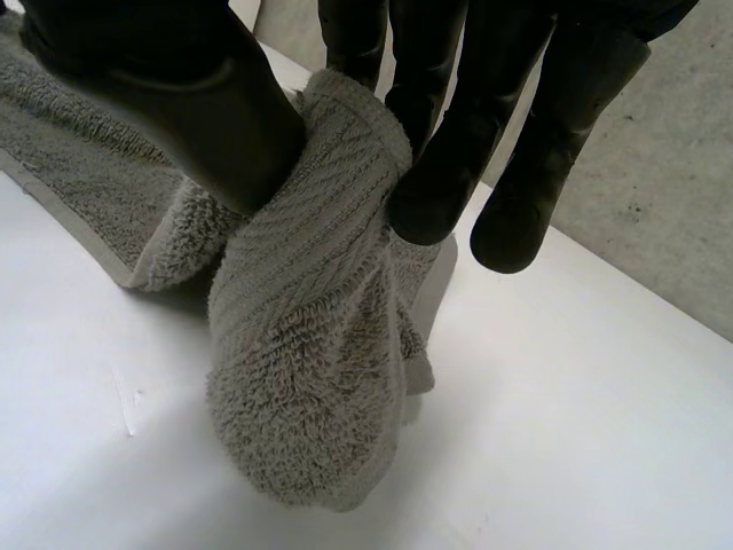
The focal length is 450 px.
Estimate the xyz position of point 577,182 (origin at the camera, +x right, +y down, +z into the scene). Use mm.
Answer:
(297, -122, 620)

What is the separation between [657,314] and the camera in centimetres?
52.1

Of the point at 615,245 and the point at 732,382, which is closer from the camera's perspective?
the point at 732,382

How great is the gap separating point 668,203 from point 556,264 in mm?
179

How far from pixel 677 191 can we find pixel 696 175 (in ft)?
0.09

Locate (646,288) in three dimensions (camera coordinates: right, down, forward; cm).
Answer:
(37.6, 2.2, 59.3)

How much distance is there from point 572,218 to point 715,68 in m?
0.23

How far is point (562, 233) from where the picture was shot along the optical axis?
643 millimetres

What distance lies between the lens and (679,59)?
529 millimetres

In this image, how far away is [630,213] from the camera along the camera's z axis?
0.59 metres

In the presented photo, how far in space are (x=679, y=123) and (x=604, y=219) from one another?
0.14 meters

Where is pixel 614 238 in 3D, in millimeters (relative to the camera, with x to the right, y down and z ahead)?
(341, -44, 606)

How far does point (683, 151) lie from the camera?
54.4 cm

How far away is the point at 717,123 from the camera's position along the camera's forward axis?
52.0 cm

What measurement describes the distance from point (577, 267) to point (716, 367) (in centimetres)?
17.0

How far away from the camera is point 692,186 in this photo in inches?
21.46

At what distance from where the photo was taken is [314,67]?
0.85 m

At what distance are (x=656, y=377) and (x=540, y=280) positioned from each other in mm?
138

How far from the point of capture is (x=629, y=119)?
1.873 ft
